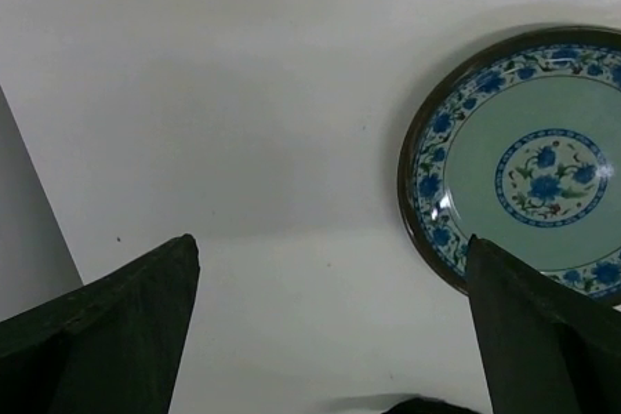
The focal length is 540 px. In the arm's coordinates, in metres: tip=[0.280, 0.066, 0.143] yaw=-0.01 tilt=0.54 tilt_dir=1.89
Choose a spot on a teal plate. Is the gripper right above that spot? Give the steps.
Teal plate: pixel (563, 164)
Spot straight below the gripper: (391, 124)
Gap right in the picture ≈ 0.084 m
Gap up in the picture ≈ -0.016 m
Picture right, in the arm's axes = (cos(yaw), sin(yaw)) = (cos(-0.01), sin(-0.01)) = (1.000, -0.010)
Picture up, in the arm's axes = (-sin(yaw), cos(yaw)) = (0.010, 1.000)
Move = gap right × picture right + gap up × picture up = 0.084 × (1.000, -0.010) + (-0.016) × (0.010, 1.000) = (0.084, -0.017) m
Goal = tip + move = (0.280, 0.066) + (0.084, -0.017) = (0.364, 0.049) m
Distance to move = √(0.084² + (-0.017)²) = 0.086 m
Lined up (within 0.02 m)? 0.086 ≥ 0.02, so no
